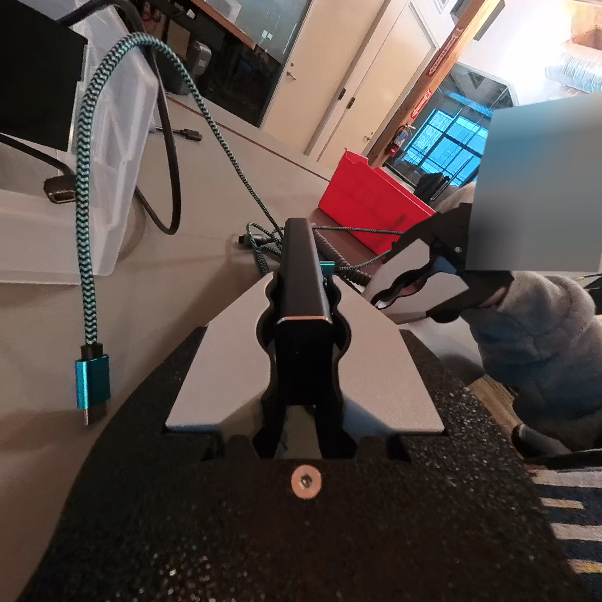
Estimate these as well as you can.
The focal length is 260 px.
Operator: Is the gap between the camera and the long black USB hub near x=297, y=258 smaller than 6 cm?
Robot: Nope.
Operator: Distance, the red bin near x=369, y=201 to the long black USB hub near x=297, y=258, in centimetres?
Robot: 33.2
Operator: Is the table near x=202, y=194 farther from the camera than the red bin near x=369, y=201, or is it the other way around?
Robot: red bin
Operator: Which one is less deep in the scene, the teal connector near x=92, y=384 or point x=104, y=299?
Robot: teal connector near x=92, y=384
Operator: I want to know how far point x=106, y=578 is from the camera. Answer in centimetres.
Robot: 3.9
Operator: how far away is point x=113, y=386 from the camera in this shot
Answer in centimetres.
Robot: 11.2
